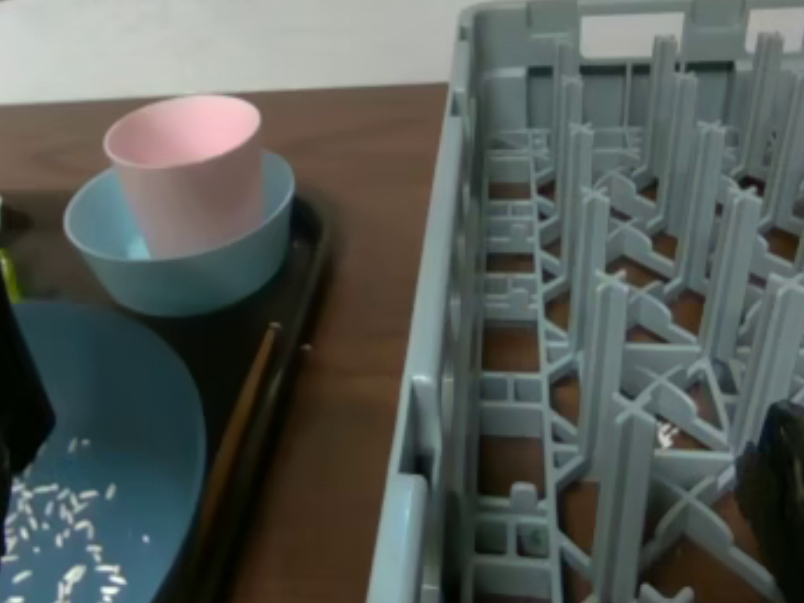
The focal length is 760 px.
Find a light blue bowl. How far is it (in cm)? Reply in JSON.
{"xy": [192, 283], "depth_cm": 36.2}
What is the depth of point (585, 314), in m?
0.313
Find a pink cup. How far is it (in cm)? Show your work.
Position in the image: (162, 143)
Edges: (125, 195), (260, 149)
Apparent size = sqrt((260 - 125)^2 + (195 - 149)^2) = 143 px
True size: about 6.6 cm
Distance = focal length * true size / apparent size = 760 * 6.6 / 143 = 35.1 cm
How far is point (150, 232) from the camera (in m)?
0.366
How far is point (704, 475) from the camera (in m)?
0.257
